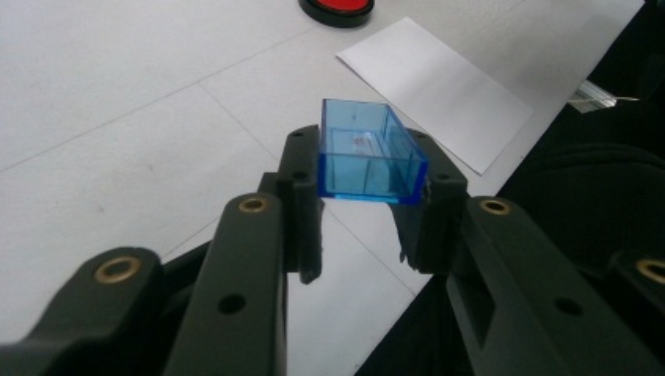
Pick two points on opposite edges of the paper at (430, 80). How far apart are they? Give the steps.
Physical span ~ 14.6 cm
Edge pixels: (375, 35), (507, 143)
Span in the image = sqrt((507 - 375)**2 + (143 - 35)**2) = 171 px
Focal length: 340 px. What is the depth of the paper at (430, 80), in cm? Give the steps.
Depth = focal length * physical span / span in the image = 340 * 14.6 / 171 = 29.0 cm
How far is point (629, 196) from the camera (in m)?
0.23
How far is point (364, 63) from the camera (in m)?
0.28
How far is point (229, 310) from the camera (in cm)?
5.5
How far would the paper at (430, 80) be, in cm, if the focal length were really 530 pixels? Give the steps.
Depth = focal length * physical span / span in the image = 530 * 14.6 / 171 = 45.3 cm
